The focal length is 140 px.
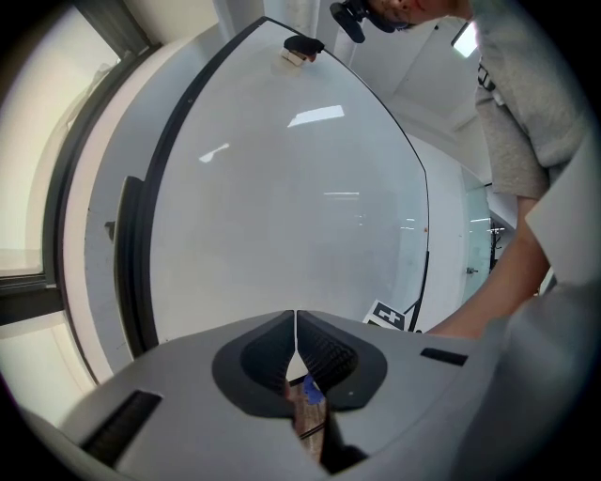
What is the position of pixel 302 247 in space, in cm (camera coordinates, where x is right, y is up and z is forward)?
(0.3, -1.0, 23.3)

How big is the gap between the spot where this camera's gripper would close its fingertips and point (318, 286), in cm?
15.4

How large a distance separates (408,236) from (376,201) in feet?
1.047

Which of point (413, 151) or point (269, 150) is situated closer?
point (269, 150)

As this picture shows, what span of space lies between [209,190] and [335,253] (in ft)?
0.779

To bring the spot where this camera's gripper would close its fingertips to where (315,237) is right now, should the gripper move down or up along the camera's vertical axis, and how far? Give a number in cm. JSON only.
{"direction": "up", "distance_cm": 6.1}

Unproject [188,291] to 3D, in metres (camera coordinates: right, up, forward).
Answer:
(-0.135, -0.061, 0.139)

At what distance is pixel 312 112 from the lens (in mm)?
216

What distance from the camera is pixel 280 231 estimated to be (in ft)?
0.679

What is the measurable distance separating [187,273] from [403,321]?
12.19 inches

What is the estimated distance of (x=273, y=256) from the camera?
0.203 meters

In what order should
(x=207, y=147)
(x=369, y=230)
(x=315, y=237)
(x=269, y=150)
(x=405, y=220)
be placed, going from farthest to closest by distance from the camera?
(x=405, y=220) → (x=369, y=230) → (x=315, y=237) → (x=269, y=150) → (x=207, y=147)

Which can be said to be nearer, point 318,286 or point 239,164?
point 239,164

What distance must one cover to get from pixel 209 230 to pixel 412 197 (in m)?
0.786

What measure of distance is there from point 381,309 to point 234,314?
8.62 inches

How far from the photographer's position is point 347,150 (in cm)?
27.9

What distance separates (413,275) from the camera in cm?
61.4

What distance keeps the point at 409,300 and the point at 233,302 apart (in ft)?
2.762

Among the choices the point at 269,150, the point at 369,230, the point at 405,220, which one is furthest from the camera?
the point at 405,220

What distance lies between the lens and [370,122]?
0.333m

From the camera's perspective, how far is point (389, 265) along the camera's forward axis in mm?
431

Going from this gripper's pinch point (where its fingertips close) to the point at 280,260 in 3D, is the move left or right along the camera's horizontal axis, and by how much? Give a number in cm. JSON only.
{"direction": "left", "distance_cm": 3.9}

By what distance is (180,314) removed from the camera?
13.3 centimetres

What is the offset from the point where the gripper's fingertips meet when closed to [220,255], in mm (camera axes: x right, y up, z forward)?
(-107, 36, 50)

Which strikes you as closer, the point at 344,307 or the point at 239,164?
the point at 239,164

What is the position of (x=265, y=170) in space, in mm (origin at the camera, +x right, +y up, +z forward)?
(-50, 100, 185)

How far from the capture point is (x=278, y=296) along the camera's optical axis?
21.2cm
